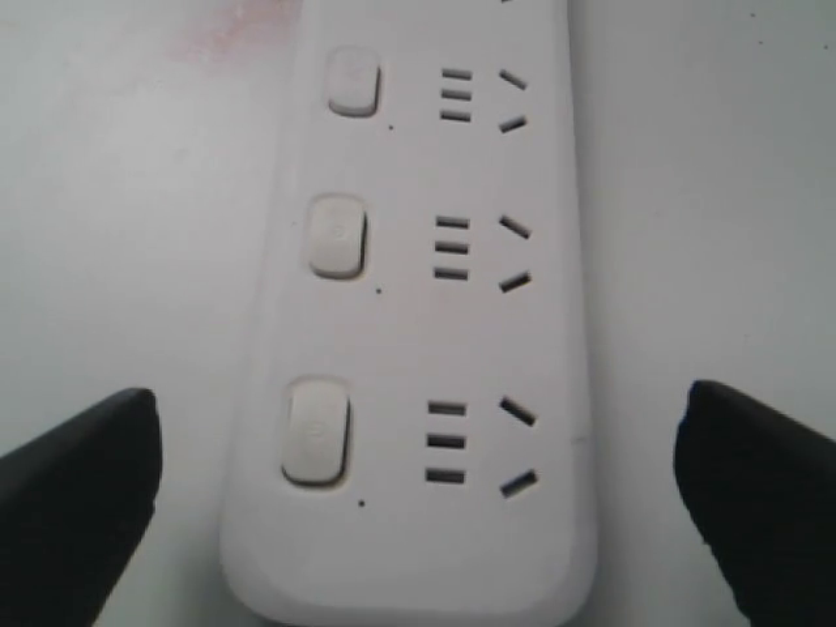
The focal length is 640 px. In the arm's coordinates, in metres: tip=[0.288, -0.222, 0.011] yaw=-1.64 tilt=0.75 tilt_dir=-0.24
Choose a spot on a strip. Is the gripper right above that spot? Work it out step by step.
Strip: pixel (431, 328)
Spot straight below the gripper: (423, 456)
Gap right in the picture ≈ 0.002 m
Gap up in the picture ≈ 0.025 m
Picture right, in the arm's axes = (cos(yaw), sin(yaw)) = (cos(-1.64), sin(-1.64)) = (-0.069, -0.998)
Picture up, in the arm's axes = (-sin(yaw), cos(yaw)) = (0.998, -0.069)
Move = gap right × picture right + gap up × picture up = 0.002 × (-0.069, -0.998) + 0.025 × (0.998, -0.069) = (0.025, -0.004) m
New position = tip + move = (0.288, -0.222) + (0.025, -0.004) = (0.313, -0.226) m
Distance to move = √(0.025² + (-0.004)²) = 0.025 m
Lined up (within 0.02 m)? 0.025 ≥ 0.02, so no
